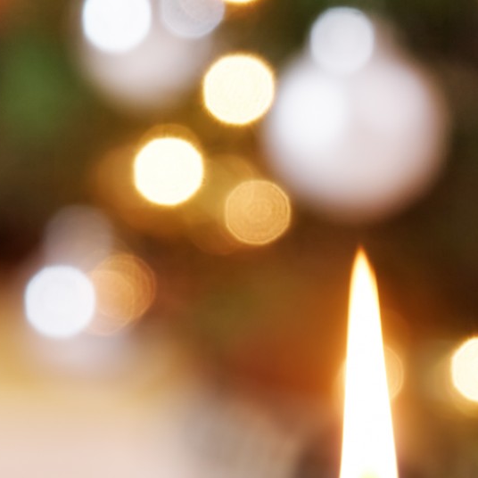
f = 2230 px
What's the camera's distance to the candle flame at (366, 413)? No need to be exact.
0.32 m or so.

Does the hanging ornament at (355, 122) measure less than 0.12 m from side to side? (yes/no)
Yes

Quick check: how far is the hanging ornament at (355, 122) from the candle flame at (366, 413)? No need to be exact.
Approximately 0.32 m.

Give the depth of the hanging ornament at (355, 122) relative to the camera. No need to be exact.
Close to 0.63 m.

